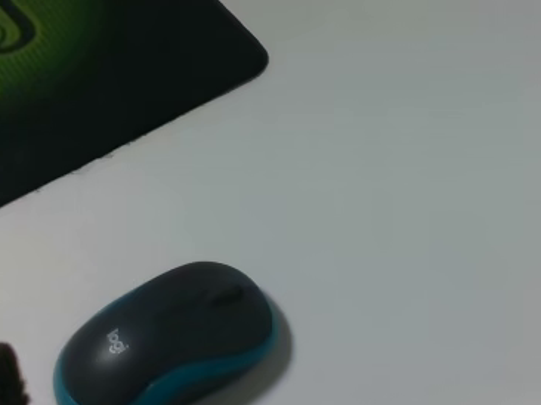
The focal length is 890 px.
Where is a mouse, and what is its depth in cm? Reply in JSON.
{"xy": [169, 368], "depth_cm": 36.8}
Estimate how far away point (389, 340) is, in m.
0.404
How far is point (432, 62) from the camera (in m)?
0.511
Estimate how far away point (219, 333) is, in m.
0.380
